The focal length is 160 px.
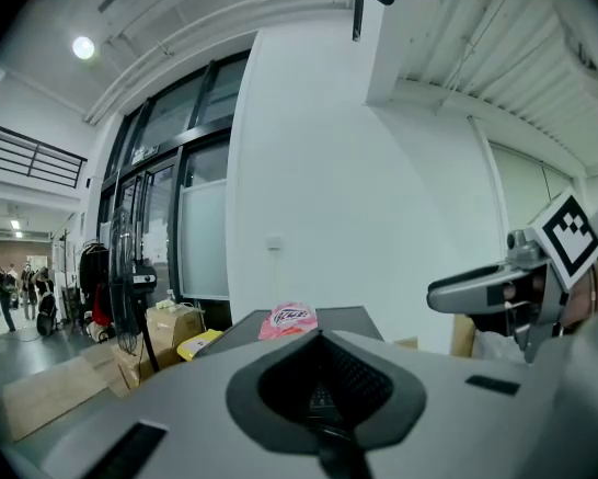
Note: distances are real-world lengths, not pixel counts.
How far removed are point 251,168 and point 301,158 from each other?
399 mm

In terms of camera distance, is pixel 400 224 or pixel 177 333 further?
pixel 177 333

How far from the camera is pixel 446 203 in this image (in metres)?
0.936

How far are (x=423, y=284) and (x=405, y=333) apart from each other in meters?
0.375

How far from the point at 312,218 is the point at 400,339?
1.062m

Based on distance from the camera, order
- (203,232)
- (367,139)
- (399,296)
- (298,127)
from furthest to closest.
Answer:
(203,232) → (298,127) → (367,139) → (399,296)

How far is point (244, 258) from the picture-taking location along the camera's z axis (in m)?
1.187

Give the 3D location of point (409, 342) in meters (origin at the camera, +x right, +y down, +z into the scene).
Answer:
(0.757, 0.718, 0.878)

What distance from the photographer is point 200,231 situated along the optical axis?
1.670 meters

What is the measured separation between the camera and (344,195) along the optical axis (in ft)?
3.549

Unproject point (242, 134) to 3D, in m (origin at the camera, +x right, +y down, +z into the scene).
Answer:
(-0.496, -0.906, 1.284)

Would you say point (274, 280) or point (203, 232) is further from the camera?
point (203, 232)

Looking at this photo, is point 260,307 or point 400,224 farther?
point 260,307

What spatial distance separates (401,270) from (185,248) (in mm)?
2104

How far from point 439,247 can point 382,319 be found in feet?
2.153

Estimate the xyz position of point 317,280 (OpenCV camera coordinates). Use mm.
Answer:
(119, 271, 1074)

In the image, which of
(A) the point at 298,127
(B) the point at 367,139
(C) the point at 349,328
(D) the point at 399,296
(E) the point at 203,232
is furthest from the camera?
(E) the point at 203,232

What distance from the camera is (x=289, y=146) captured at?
1.189 meters

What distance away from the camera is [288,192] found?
1162 mm

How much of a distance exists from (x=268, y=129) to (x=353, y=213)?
97.1cm

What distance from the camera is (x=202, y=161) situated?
1804 mm

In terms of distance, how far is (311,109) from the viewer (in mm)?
1185

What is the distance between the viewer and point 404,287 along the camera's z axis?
0.952m
